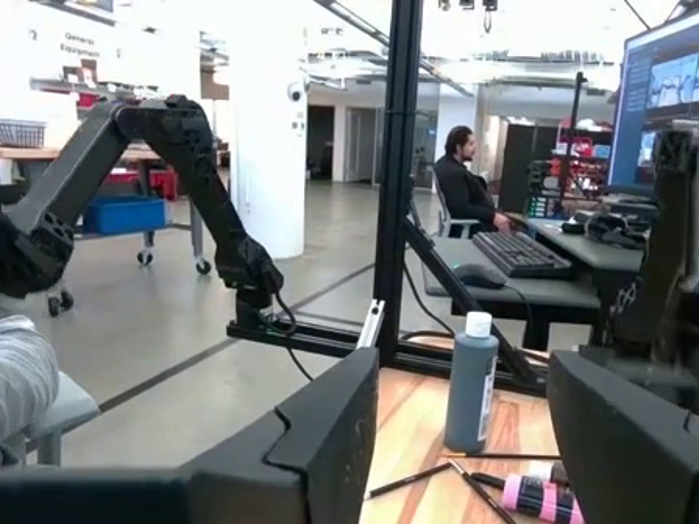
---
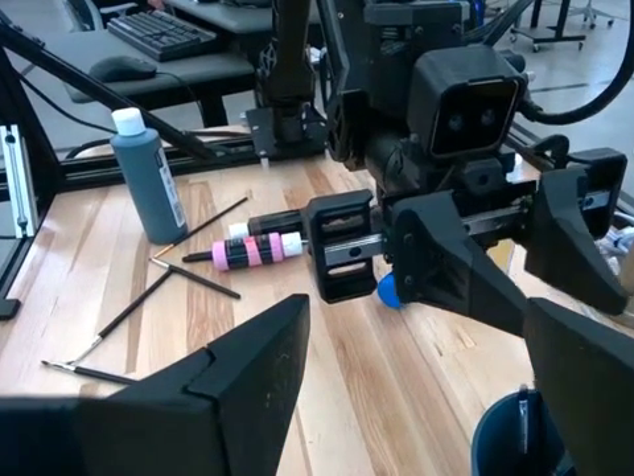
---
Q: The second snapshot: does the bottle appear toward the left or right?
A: left
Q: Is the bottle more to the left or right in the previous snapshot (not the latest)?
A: right
